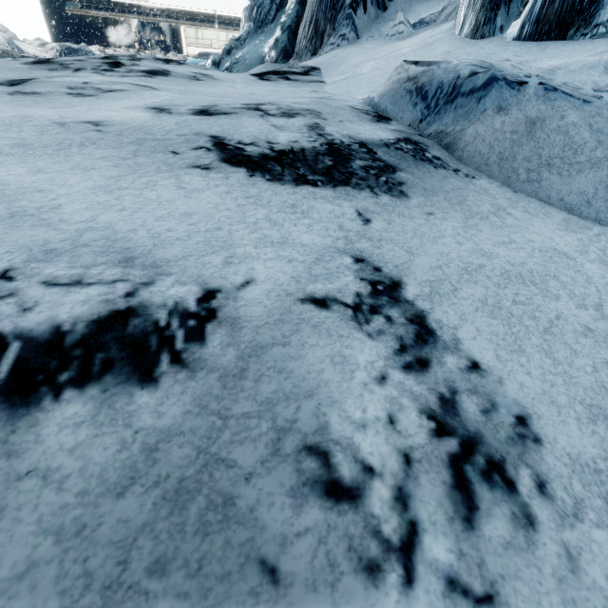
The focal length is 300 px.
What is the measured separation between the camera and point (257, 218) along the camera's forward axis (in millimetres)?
1277

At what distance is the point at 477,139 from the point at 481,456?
2.91m

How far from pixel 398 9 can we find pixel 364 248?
12235 millimetres

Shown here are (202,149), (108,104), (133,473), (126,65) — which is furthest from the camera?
(126,65)

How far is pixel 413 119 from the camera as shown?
128 inches

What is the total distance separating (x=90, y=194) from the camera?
4.18ft

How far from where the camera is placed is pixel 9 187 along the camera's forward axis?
4.10 ft

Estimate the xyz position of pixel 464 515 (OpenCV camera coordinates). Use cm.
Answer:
(30, 40, 57)

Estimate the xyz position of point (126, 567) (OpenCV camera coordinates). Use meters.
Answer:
(-0.27, 0.41, 0.47)

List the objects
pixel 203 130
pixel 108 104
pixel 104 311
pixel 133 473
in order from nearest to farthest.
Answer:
pixel 133 473, pixel 104 311, pixel 203 130, pixel 108 104

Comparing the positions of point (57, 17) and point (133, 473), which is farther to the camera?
point (57, 17)

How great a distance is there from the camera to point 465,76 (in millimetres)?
2934

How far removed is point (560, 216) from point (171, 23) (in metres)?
49.3

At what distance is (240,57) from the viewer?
12109 mm

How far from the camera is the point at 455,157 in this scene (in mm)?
2732

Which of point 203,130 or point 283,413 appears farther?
point 203,130

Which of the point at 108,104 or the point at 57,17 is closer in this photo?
the point at 108,104

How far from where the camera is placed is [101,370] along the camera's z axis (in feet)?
2.20

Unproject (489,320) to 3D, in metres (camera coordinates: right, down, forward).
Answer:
(0.63, 0.06, 1.04)

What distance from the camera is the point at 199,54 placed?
26359 mm

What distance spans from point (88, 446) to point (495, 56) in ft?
20.9

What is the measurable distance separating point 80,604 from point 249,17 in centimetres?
1802

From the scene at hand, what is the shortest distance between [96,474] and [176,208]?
101cm
